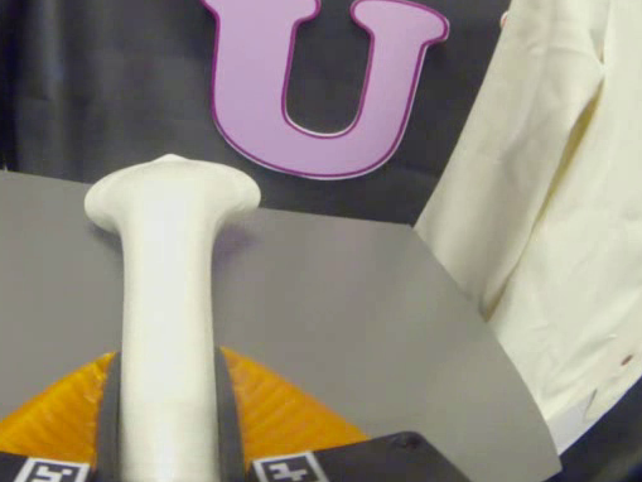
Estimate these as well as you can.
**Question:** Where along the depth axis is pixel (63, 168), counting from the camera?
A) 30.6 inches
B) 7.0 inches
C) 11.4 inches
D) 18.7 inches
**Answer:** D) 18.7 inches

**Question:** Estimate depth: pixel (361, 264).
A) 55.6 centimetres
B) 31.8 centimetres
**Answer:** B) 31.8 centimetres

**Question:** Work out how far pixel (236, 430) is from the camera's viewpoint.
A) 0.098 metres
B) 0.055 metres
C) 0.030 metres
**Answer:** A) 0.098 metres

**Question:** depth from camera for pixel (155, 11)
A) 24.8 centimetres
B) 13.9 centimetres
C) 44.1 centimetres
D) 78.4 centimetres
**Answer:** C) 44.1 centimetres

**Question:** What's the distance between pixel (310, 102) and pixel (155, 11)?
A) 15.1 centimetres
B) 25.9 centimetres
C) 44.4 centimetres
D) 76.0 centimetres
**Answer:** B) 25.9 centimetres

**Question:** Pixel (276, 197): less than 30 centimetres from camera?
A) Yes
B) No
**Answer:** B) No

